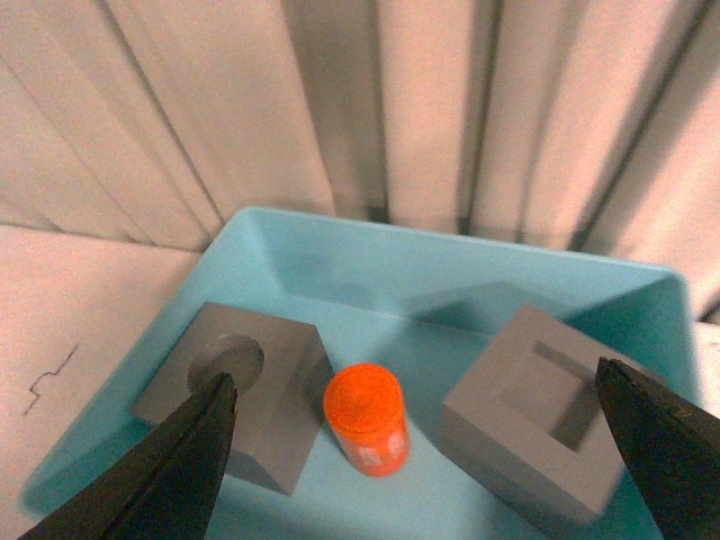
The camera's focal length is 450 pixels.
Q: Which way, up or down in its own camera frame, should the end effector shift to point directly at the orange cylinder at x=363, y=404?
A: down
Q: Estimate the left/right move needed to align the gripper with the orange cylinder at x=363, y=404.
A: 0.6 cm left
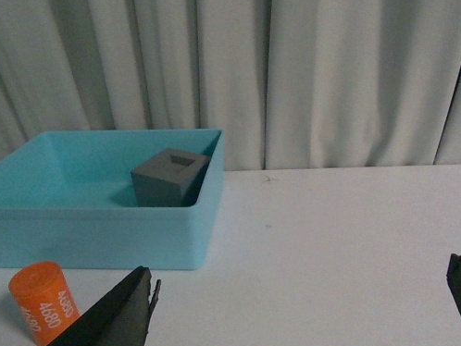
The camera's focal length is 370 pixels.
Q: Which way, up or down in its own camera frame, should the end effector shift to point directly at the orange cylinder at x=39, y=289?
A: down
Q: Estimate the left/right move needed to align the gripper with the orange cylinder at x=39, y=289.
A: 21.2 cm left
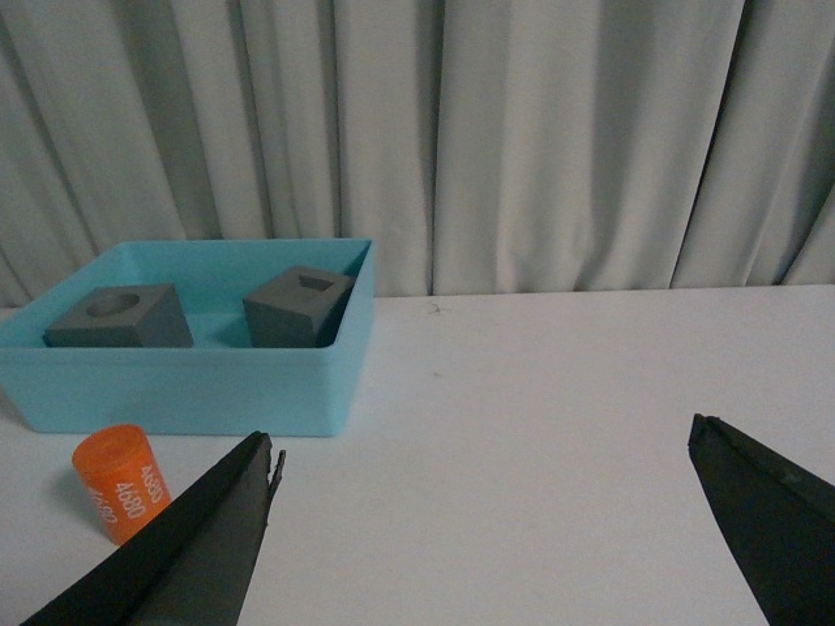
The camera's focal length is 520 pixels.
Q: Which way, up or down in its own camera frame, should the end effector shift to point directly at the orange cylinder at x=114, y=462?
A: down
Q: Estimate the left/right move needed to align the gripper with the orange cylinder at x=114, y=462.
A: 21.3 cm left
